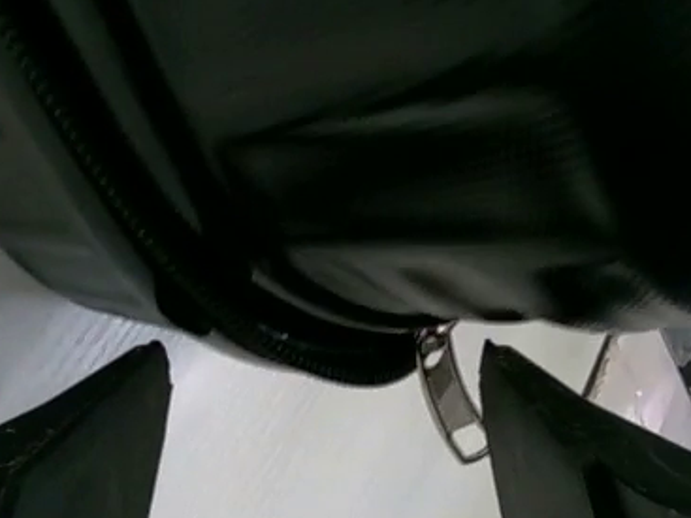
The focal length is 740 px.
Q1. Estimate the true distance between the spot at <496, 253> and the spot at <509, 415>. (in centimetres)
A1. 4.2

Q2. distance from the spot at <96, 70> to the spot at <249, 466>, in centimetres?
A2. 18.4

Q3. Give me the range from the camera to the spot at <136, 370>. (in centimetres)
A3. 13.0

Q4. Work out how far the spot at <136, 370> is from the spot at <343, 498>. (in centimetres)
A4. 18.1

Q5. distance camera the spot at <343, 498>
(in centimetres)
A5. 29.1

